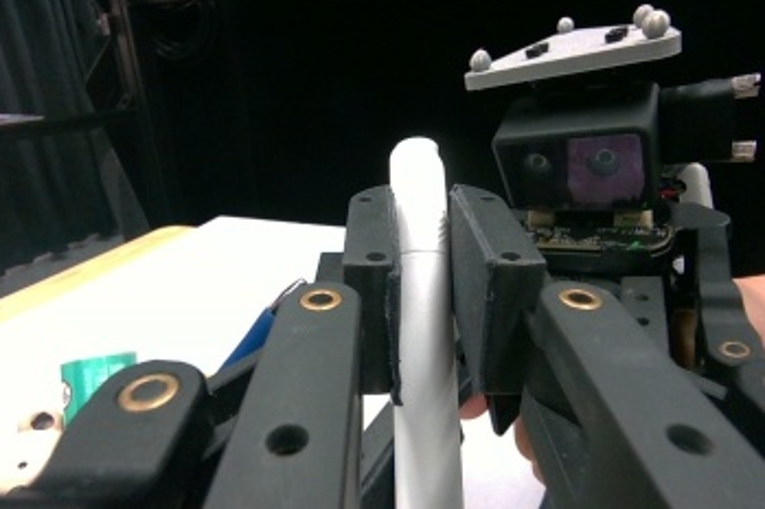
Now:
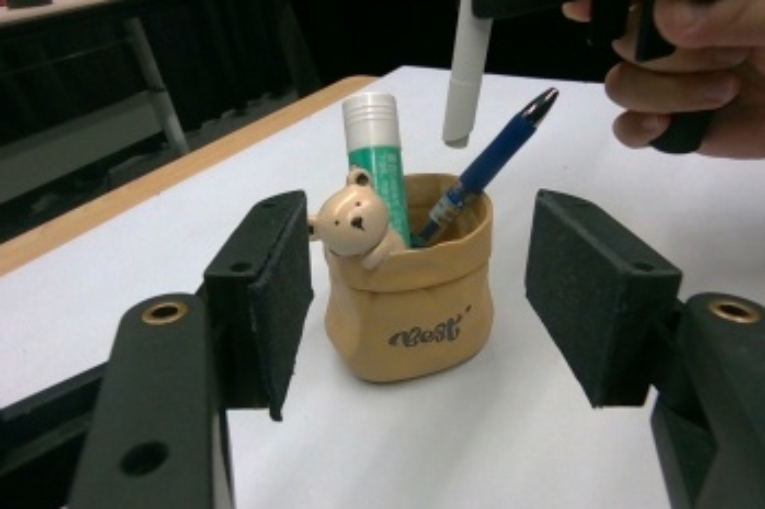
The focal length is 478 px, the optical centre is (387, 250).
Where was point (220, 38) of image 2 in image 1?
[36, 179]
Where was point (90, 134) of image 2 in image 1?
out of view
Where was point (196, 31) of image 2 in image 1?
[5, 172]
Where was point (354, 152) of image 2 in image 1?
[63, 362]
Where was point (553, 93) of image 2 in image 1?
[299, 282]
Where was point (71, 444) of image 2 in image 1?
on the gripper
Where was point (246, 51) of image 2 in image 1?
[69, 192]
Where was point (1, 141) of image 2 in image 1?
out of view
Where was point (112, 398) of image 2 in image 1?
on the gripper
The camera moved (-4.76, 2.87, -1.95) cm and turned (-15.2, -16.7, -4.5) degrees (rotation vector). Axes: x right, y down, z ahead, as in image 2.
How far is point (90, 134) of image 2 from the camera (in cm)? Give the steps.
Same point in image 1: out of view, so can't triangulate
Depth by eye ≈ 162.8 cm
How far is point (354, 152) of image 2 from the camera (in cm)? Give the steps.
Same point in image 1: (63, 362)
Lens distortion: small
Without the rotation = (63, 362) rotated by (15.2, 16.7, 4.5) degrees = (239, 210)
Parallax in x = 239 - 354 = -115 px
Pixels from centre = 239 - 387 = -148 px
Depth = (focal length × move right - pixels from centre × move ahead) / parallax = (478 × (-4.76) - (-148) × (-1.95)) / (-115) = (-2275.28 - 288.6) / (-115) = -2563.88 / (-115) = 22.3 cm
